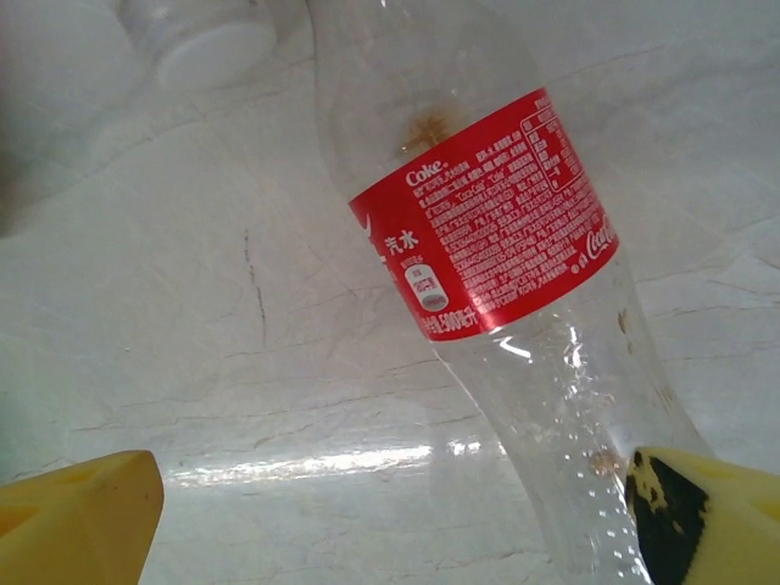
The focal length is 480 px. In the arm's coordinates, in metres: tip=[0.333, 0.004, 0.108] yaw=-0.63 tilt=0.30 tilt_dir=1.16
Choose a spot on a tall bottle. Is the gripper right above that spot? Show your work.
Tall bottle: at (453, 163)
Going straight down, the gripper lands at: (406, 346)
Gap right in the picture ≈ 0.013 m
Gap up in the picture ≈ 0.060 m
Picture right, in the arm's axes = (cos(yaw), sin(yaw)) = (cos(-0.63), sin(-0.63)) = (0.808, -0.589)
Picture up, in the arm's axes = (-sin(yaw), cos(yaw)) = (0.589, 0.808)
Move = gap right · picture right + gap up · picture up = 0.013 · (0.808, -0.589) + 0.060 · (0.589, 0.808) = (0.046, 0.041) m
Goal = tip + move = (0.333, 0.004) + (0.046, 0.041) = (0.379, 0.045) m
Distance to move = √(0.046² + 0.041²) = 0.062 m
Lined up (within 0.02 m)? 0.062 ≥ 0.02, so no
